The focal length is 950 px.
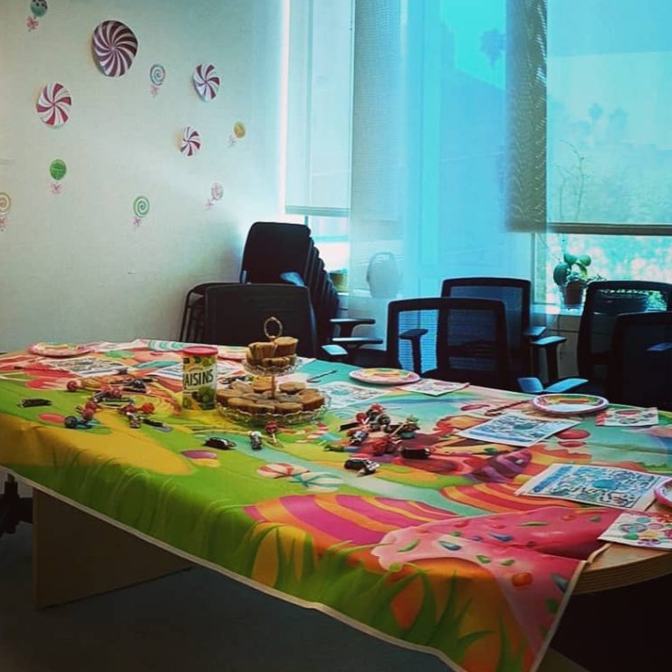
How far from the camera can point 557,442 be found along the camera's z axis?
2.39 m

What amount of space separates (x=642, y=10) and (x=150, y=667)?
3.98 meters

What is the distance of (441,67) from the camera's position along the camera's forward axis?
5333 millimetres

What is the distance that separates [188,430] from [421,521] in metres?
0.85

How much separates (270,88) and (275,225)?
999 millimetres

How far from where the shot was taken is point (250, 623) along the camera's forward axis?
10.2 ft

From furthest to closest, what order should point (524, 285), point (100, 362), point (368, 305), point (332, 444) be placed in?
point (368, 305) → point (524, 285) → point (100, 362) → point (332, 444)

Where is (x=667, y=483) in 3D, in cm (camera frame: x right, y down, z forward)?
(68, 30, 198)

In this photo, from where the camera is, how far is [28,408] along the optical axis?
269 cm

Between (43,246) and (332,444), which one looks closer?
(332,444)

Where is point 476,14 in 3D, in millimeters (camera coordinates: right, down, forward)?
(778, -1774, 5191)

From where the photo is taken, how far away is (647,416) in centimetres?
262

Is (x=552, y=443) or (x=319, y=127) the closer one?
(x=552, y=443)

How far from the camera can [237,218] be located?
592 cm

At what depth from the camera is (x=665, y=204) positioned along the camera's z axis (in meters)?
4.90

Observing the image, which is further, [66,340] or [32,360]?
[66,340]

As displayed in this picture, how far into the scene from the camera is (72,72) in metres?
4.97

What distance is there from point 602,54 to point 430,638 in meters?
4.11

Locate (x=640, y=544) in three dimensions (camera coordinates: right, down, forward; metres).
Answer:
(0.53, 0.36, 1.69)

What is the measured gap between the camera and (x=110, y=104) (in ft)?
16.9

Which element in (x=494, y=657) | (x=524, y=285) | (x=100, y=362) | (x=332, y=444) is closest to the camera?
(x=494, y=657)

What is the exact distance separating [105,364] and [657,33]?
3.33 m

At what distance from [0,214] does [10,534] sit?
175 cm
